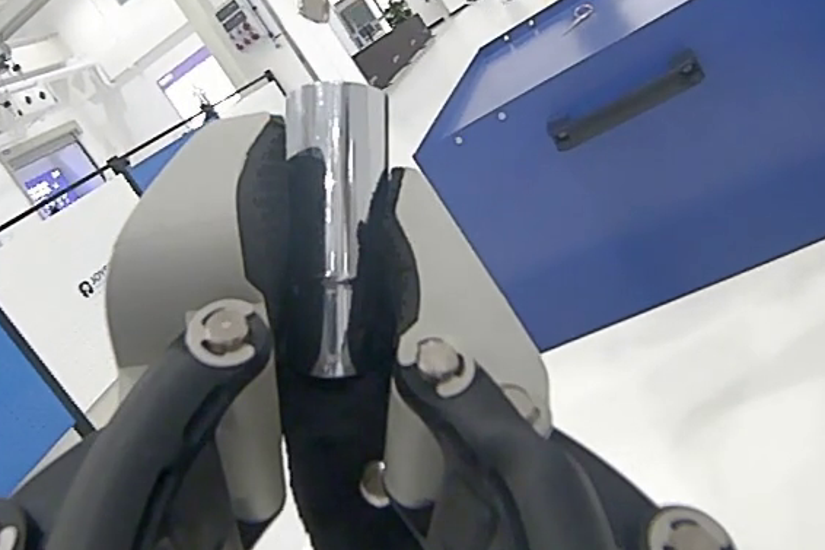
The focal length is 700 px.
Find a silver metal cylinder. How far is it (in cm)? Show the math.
Pixel: (333, 120)
Opposite edges: (336, 82), (336, 377)
Apparent size = 377 - 82 = 295 px
Real size ≈ 5.1 cm
Depth = focal length · real size / apparent size = 700 · 5.1 / 295 = 12.1 cm
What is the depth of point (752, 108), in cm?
60.0
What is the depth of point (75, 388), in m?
3.60
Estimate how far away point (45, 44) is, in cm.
678.6
